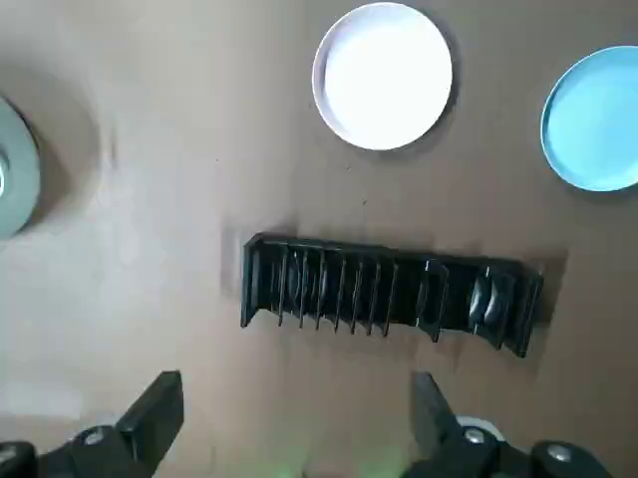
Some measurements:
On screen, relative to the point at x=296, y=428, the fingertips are higher.
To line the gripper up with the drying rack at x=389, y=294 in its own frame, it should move 10.7 centimeters to the right and 6.9 centimeters down.
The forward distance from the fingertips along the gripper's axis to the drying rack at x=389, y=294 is 39.8 centimeters.
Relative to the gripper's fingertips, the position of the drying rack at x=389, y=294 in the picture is higher.
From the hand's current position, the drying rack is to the right.
